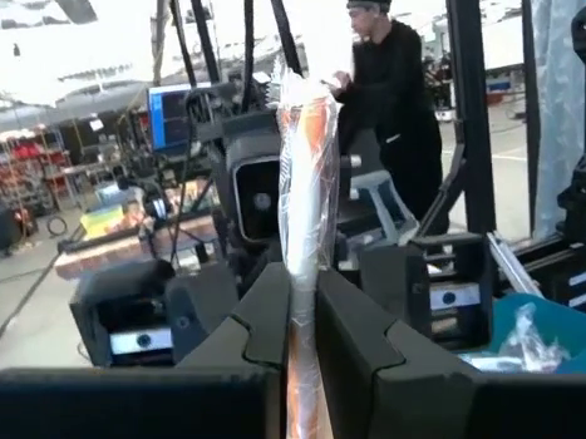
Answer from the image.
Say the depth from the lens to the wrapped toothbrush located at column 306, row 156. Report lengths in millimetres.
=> 107 mm
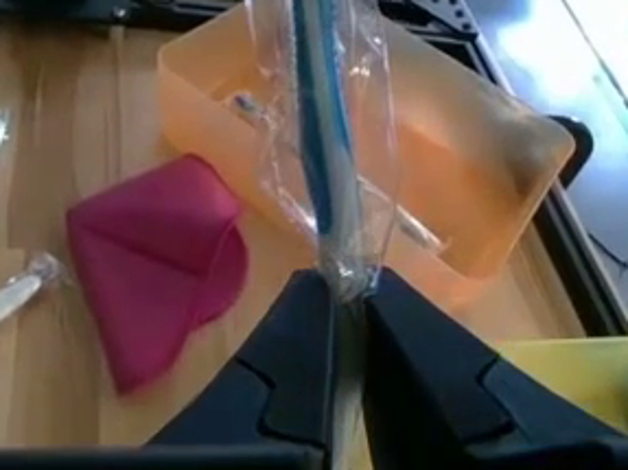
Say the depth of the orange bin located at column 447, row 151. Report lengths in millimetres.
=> 561 mm
